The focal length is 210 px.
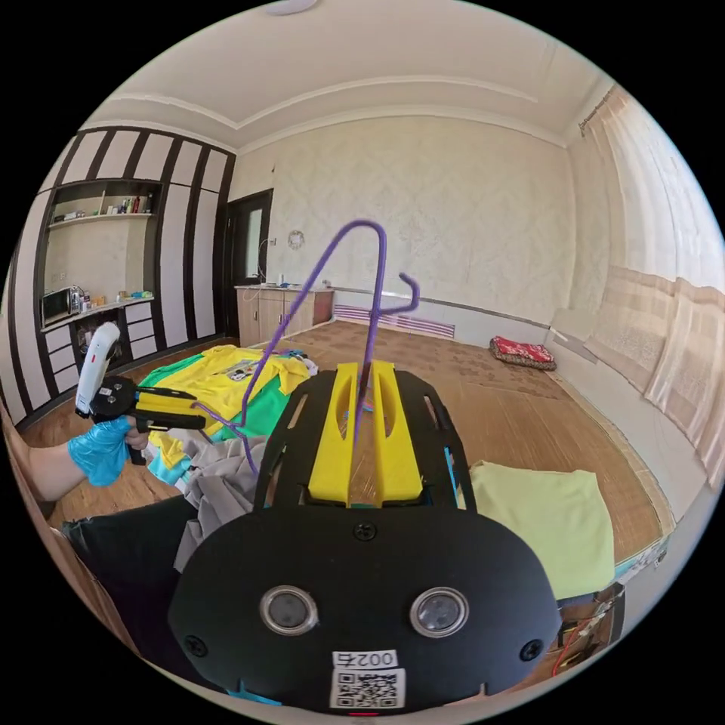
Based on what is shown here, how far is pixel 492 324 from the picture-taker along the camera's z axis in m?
1.978

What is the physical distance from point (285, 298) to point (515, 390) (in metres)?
2.250

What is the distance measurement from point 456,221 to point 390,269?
2.893 feet

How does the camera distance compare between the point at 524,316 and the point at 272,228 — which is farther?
the point at 272,228

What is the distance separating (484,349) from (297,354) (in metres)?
1.802

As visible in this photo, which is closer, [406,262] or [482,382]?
[482,382]

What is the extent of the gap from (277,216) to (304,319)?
1665mm

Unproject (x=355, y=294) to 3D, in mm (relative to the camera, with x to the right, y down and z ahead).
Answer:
(-109, -819, 2362)

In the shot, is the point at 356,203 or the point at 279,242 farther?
the point at 279,242

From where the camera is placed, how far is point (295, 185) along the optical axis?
6.932ft

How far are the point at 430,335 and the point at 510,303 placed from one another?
37.20 inches

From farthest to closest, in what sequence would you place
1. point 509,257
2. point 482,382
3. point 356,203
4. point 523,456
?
point 356,203
point 509,257
point 482,382
point 523,456

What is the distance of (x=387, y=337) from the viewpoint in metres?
1.918

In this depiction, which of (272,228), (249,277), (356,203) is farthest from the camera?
(249,277)

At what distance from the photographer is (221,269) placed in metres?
2.848

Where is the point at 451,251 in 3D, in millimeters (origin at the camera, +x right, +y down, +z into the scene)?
(886, -1175, 1885)

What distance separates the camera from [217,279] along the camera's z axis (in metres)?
2.862

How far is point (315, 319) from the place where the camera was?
2.192 metres

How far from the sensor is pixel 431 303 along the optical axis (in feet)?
6.977

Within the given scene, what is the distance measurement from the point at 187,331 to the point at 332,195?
9.416 ft

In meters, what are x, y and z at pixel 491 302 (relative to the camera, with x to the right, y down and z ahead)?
(1.318, -0.661, 1.922)

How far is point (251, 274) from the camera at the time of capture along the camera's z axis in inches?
110.02

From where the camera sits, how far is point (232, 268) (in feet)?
9.486
